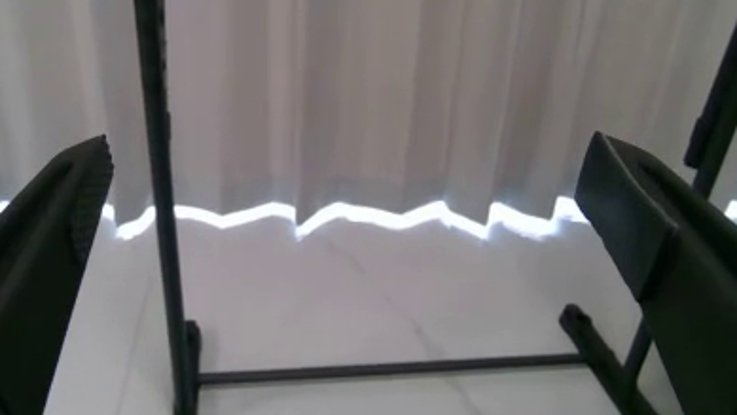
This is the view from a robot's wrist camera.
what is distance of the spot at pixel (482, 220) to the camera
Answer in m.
1.47

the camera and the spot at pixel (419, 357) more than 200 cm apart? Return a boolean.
false

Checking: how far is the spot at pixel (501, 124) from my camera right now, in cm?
137

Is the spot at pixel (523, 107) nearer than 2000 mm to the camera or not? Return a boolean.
true

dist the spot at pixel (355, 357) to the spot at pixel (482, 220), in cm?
51

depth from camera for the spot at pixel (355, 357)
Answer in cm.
112

